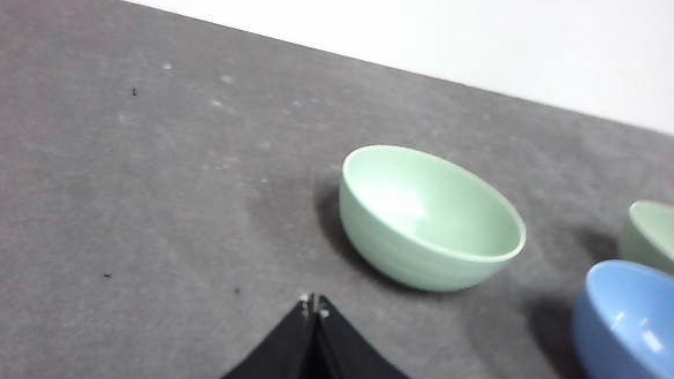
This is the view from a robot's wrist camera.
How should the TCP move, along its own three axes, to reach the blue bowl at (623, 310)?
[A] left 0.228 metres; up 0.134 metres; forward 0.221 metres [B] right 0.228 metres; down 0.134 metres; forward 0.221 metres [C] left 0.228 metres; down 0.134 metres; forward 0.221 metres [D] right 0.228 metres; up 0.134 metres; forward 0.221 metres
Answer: B
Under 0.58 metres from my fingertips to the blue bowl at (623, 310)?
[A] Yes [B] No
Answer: A
